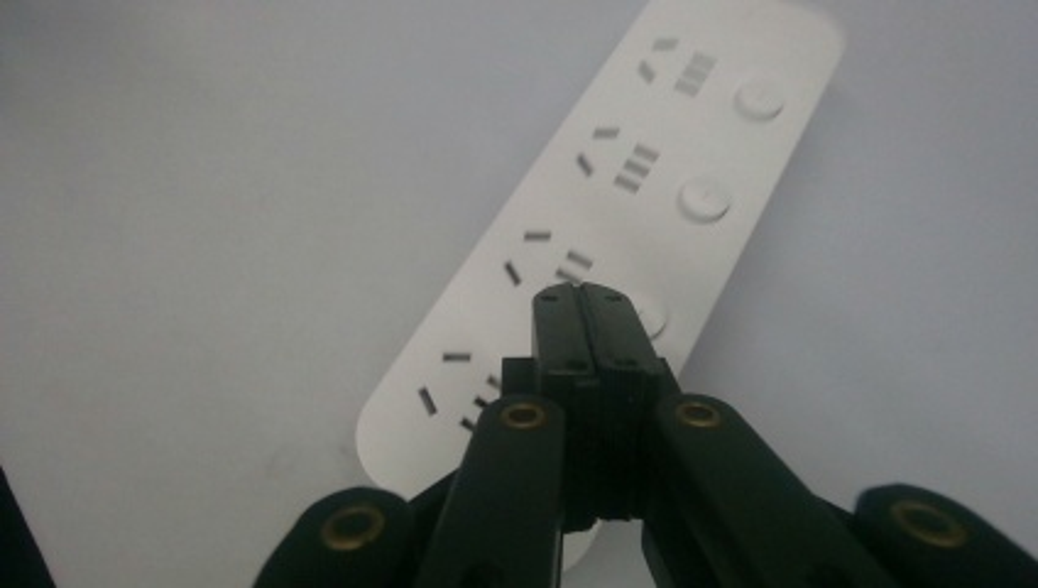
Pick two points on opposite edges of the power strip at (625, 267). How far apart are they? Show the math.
True size ≈ 6.6 cm
Edges: (517, 191), (703, 322)
Size in the image = √((703 − 517)² + (322 − 191)²) = 228 px
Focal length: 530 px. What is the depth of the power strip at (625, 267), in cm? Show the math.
Distance from the camera = focal length × true size ÷ size in the image = 530 × 6.6 ÷ 228 = 15.3 cm
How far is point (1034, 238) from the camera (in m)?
0.18
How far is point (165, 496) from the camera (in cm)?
16.1
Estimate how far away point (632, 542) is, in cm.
15.1
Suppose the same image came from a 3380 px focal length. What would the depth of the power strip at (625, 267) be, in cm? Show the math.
Distance from the camera = focal length × true size ÷ size in the image = 3380 × 6.6 ÷ 228 = 97.8 cm
